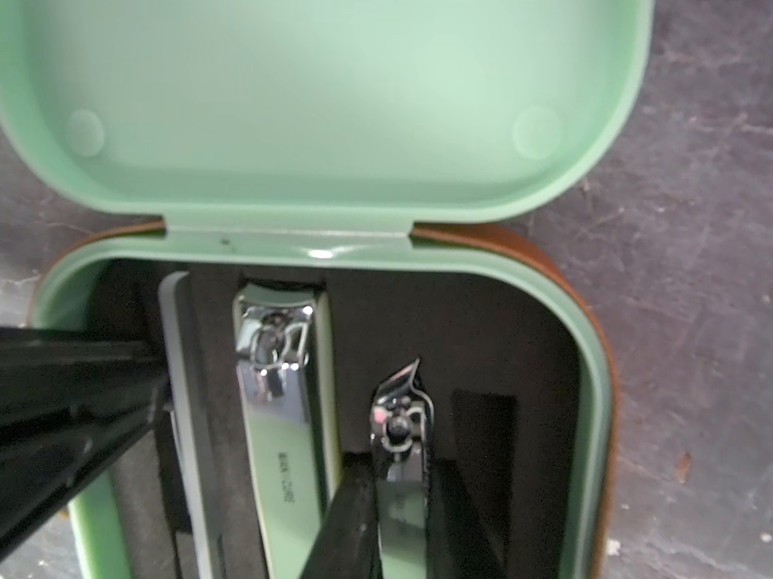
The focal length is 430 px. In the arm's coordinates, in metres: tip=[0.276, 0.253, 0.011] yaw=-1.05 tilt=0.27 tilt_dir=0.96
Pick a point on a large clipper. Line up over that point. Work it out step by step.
Large clipper: pixel (283, 406)
Going straight down, the gripper lands at: (408, 492)
Gap right in the picture ≈ -0.025 m
Gap up in the picture ≈ 0.021 m
Picture right, in the arm's axes = (cos(yaw), sin(yaw)) = (cos(-1.05), sin(-1.05)) = (0.498, -0.867)
Picture up, in the arm's axes = (-sin(yaw), cos(yaw)) = (0.867, 0.498)
Move = gap right · picture right + gap up · picture up = -0.025 · (0.498, -0.867) + 0.021 · (0.867, 0.498) = (0.006, 0.032) m
Goal = tip + move = (0.276, 0.253) + (0.006, 0.032) = (0.282, 0.285) m
Distance to move = √(0.006² + 0.032²) = 0.033 m
Lined up to begin with (within 0.02 m)? 0.033 ≥ 0.02, so no
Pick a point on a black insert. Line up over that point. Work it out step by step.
Black insert: pixel (499, 340)
Going straight down, the gripper lands at: (408, 492)
Gap right in the picture ≈ 0.018 m
Gap up in the picture ≈ 0.035 m
Picture right, in the arm's axes = (cos(yaw), sin(yaw)) = (cos(-1.05), sin(-1.05)) = (0.498, -0.867)
Picture up, in the arm's axes = (-sin(yaw), cos(yaw)) = (0.867, 0.498)
Move = gap right · picture right + gap up · picture up = 0.018 · (0.498, -0.867) + 0.035 · (0.867, 0.498) = (0.039, 0.002) m
Goal = tip + move = (0.276, 0.253) + (0.039, 0.002) = (0.315, 0.255) m
Distance to move = √(0.039² + 0.002²) = 0.039 m
Lined up to begin with (within 0.02 m)? 0.039 ≥ 0.02, so no
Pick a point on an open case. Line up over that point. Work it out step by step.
Open case: pixel (590, 406)
Going straight down, the gripper lands at: (408, 492)
Gap right in the picture ≈ 0.035 m
Gap up in the picture ≈ 0.026 m
Picture right, in the arm's axes = (cos(yaw), sin(yaw)) = (cos(-1.05), sin(-1.05)) = (0.498, -0.867)
Picture up, in the arm's axes = (-sin(yaw), cos(yaw)) = (0.867, 0.498)
Move = gap right · picture right + gap up · picture up = 0.035 · (0.498, -0.867) + 0.026 · (0.867, 0.498) = (0.040, -0.017) m
Goal = tip + move = (0.276, 0.253) + (0.040, -0.017) = (0.316, 0.236) m
Distance to move = √(0.040² + (-0.017)²) = 0.043 m
Lined up to begin with (within 0.02 m)? 0.043 ≥ 0.02, so no
